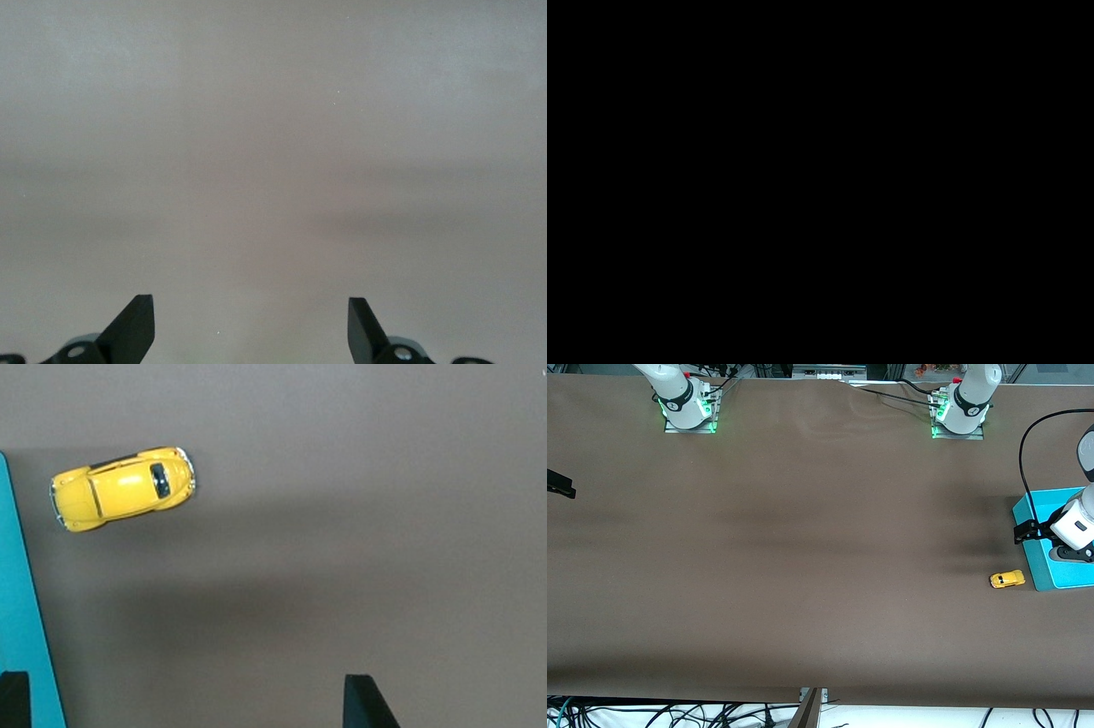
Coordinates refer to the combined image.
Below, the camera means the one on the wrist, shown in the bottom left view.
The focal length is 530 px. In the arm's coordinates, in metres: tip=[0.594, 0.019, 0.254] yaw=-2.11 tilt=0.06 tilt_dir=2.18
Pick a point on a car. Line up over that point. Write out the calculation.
Car: at (123, 489)
Spot straight below the gripper: (217, 516)
Gap right in the picture ~ -0.068 m
Gap up in the picture ~ 0.028 m
Picture right, in the arm's axes = (cos(yaw), sin(yaw)) = (cos(-2.11), sin(-2.11)) = (-0.513, -0.858)
Picture up, in the arm's axes = (-sin(yaw), cos(yaw)) = (0.858, -0.513)
Move = gap right * picture right + gap up * picture up = -0.068 * (-0.513, -0.858) + 0.028 * (0.858, -0.513) = (0.059, 0.044) m
Target = tip + move = (0.594, 0.019) + (0.059, 0.044) = (0.653, 0.063) m
Distance to move = sqrt(0.059**2 + 0.044**2) = 0.074 m
Lined up before moving (within 0.02 m)? 0.074 >= 0.02, so no
